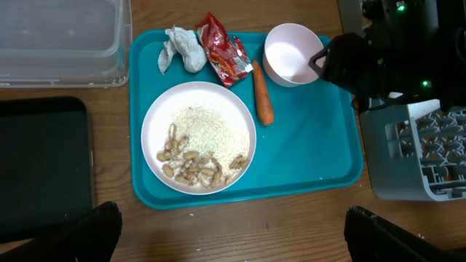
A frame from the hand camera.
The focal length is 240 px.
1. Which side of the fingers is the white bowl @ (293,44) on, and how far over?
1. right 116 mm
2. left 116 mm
1.
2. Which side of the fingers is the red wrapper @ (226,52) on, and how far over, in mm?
Left 14 mm.
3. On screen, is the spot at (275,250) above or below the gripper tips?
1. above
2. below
2.
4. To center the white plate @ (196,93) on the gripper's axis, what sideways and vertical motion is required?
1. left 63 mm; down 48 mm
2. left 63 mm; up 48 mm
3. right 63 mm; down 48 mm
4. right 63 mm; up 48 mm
1.
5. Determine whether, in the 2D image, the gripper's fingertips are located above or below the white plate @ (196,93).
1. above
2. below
2.
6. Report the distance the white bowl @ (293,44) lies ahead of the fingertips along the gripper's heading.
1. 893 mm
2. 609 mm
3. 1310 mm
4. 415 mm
4.
